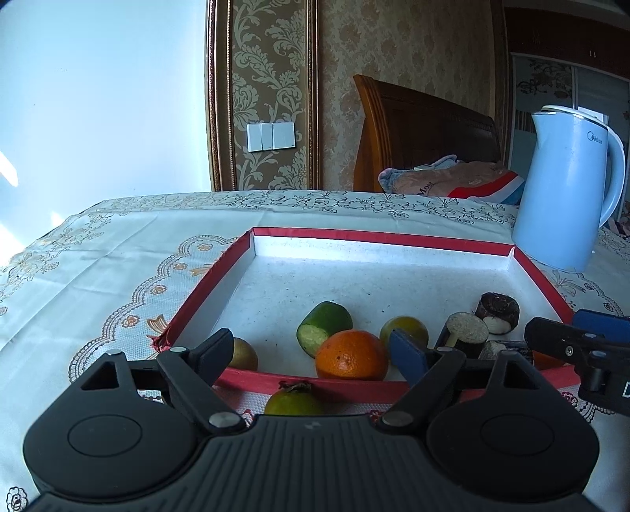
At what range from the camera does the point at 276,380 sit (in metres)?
0.154

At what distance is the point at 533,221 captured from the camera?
342 mm

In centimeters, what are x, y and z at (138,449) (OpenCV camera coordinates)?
(-3.6, 3.9, 4.4)

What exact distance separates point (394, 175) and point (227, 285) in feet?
3.350

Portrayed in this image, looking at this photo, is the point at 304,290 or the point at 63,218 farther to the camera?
the point at 63,218

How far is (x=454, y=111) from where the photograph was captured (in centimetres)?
152.9

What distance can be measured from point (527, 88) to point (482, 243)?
3.662 meters

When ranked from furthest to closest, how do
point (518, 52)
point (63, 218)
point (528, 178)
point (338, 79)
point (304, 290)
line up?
point (518, 52) > point (338, 79) > point (63, 218) > point (528, 178) > point (304, 290)

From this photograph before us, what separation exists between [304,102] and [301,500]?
41.89 inches

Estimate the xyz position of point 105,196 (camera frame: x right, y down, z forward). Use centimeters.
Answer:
(-60.8, -19.5, 70.0)

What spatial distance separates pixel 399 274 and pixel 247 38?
85.5 centimetres

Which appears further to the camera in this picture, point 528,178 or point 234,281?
point 528,178

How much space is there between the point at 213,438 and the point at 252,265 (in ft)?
0.888

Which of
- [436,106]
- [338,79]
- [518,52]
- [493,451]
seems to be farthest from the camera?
[518,52]

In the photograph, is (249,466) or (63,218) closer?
(249,466)

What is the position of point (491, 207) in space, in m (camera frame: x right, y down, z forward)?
(0.390, -0.120, 0.549)

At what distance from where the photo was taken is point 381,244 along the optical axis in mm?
315

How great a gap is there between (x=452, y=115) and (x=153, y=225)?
5.815 feet

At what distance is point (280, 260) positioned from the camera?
32.6 cm

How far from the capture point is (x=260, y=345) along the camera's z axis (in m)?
0.216

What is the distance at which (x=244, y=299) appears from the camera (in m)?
0.265

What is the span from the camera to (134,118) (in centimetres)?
65.8

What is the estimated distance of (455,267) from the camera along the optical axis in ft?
1.013
